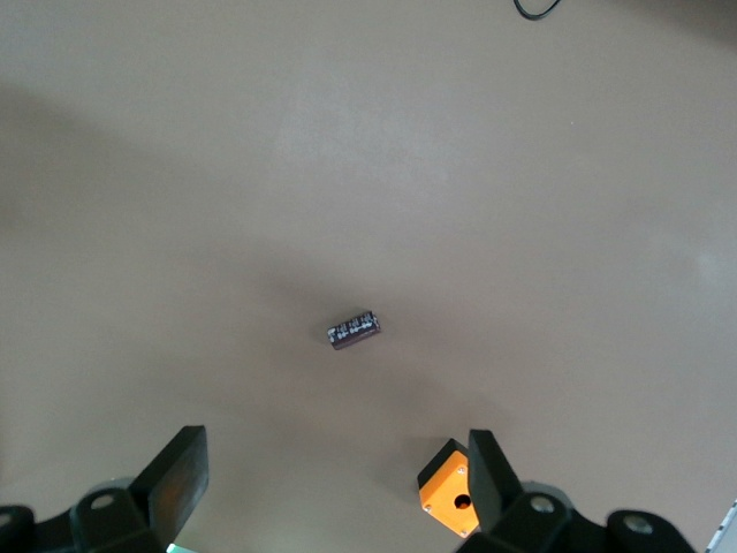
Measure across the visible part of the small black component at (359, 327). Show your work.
True span ≈ 6.3 cm
Edge pixels: (330, 340), (377, 320)
Span in the image = √((377 - 330)² + (340 - 320)²) = 51 px
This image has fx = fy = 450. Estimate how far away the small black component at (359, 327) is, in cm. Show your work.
Depth = focal length × true span / span in the image = 450 × 6.3 / 51 = 55.6 cm
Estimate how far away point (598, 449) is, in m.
0.61
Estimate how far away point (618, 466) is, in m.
0.61
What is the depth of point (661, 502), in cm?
62.3
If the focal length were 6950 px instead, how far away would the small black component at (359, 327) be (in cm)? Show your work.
Depth = focal length × true span / span in the image = 6950 × 6.3 / 51 = 858.5 cm
